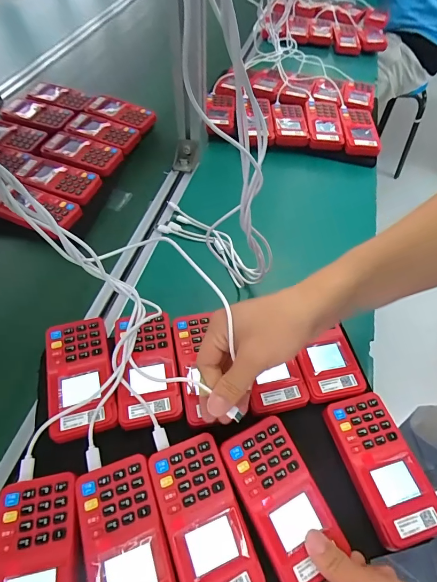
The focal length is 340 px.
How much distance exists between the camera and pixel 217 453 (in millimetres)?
298

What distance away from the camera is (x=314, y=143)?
60.2cm

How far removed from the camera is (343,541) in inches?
10.74

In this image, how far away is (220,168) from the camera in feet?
1.99

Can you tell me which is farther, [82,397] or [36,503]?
[82,397]

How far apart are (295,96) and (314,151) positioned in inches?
5.66

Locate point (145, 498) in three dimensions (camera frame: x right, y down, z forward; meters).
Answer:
(-0.060, 0.171, 0.279)

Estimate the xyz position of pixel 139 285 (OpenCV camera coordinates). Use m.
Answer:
(-0.106, -0.007, 0.456)

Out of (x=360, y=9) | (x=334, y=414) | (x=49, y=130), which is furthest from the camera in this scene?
(x=360, y=9)

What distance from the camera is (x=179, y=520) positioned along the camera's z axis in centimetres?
27.0

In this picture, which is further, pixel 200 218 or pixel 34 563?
pixel 200 218

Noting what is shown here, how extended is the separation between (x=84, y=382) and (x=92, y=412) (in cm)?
4.1

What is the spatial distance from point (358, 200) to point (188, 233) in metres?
0.35

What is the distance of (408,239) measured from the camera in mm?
286

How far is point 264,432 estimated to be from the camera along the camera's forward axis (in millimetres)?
303

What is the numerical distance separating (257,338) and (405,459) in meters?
0.19

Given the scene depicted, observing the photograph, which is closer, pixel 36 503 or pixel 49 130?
pixel 36 503

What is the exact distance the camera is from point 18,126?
0.55m

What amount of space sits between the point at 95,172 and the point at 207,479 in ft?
1.48

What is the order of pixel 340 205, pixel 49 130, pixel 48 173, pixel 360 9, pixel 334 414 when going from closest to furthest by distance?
1. pixel 334 414
2. pixel 48 173
3. pixel 49 130
4. pixel 340 205
5. pixel 360 9

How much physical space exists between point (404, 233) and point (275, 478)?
236 mm

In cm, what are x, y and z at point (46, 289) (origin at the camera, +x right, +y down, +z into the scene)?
(-29.3, -0.2, 57.6)

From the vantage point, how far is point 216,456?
296 mm
